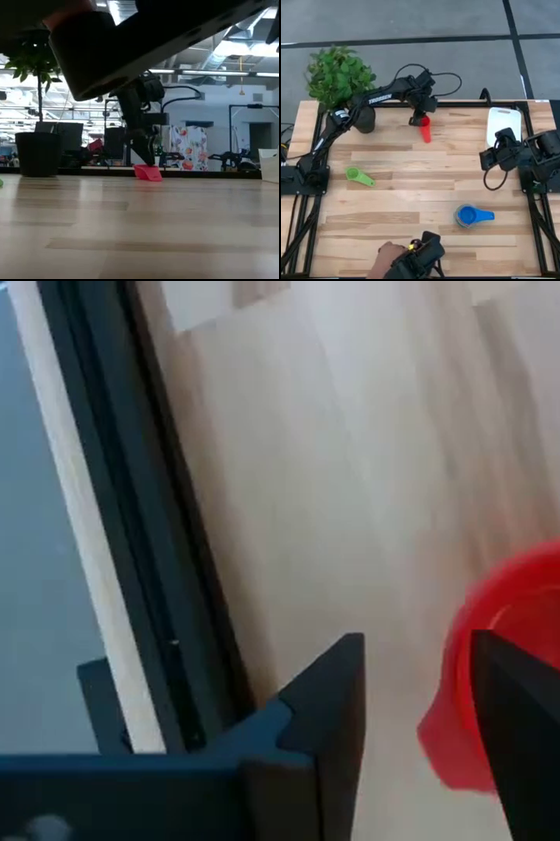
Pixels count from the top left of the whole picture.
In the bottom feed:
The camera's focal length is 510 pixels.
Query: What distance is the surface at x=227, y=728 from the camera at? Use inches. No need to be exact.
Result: The camera sees the surface at x=227, y=728 at a depth of 6 inches.
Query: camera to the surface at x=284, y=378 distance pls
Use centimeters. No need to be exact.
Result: Seen from the camera, the surface at x=284, y=378 lies at a depth of 16 centimeters.
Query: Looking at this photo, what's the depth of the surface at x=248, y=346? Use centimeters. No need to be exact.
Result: The estimated depth of the surface at x=248, y=346 from the camera is 17 centimeters.
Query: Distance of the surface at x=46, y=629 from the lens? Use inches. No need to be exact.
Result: The surface at x=46, y=629 has a depth from the camera of 35 inches.
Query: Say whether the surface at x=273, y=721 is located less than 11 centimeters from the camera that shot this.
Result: yes
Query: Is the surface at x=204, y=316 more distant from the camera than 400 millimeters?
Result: no
